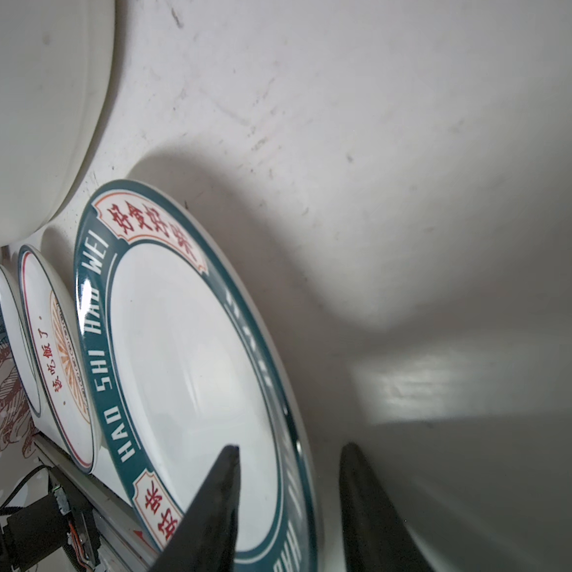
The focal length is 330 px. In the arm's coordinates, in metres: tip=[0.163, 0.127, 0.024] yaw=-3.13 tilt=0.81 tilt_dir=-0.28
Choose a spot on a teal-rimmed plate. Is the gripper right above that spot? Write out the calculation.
Teal-rimmed plate: at (182, 368)
Spot straight below the gripper: (291, 458)
Gap right in the image ≈ -0.073 m
Gap up in the image ≈ -0.004 m
Image right, in the arm's axes = (cos(yaw), sin(yaw)) = (cos(-3.13), sin(-3.13)) = (-1.000, -0.012)
Image up, in the arm's axes = (-sin(yaw), cos(yaw)) = (0.012, -1.000)
Move = gap right × image right + gap up × image up = -0.073 × (-1.000, -0.012) + (-0.004) × (0.012, -1.000) = (0.073, 0.005) m
Target = tip + move = (0.163, 0.127) + (0.073, 0.005) = (0.236, 0.132) m
Length of the move = √(0.073² + 0.005²) = 0.073 m
Lined up (within 0.02 m)? 0.073 ≥ 0.02, so no
